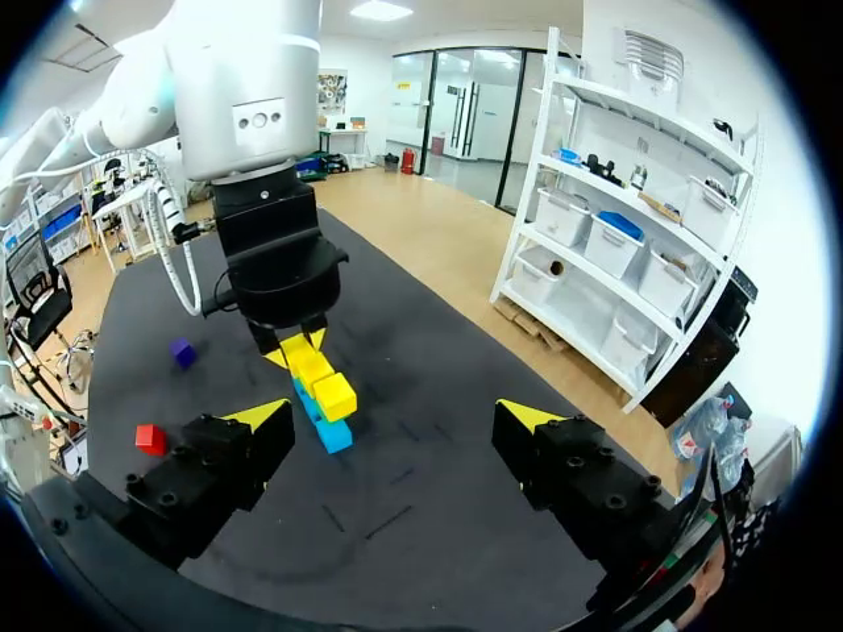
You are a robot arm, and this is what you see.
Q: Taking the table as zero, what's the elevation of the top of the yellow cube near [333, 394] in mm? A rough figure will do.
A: Its top is 89 millimetres up.
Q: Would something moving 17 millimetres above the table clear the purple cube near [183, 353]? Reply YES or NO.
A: NO.
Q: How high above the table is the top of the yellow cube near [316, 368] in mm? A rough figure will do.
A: Its top is 88 millimetres up.
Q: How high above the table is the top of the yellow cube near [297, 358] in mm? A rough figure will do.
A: Its top is 88 millimetres up.
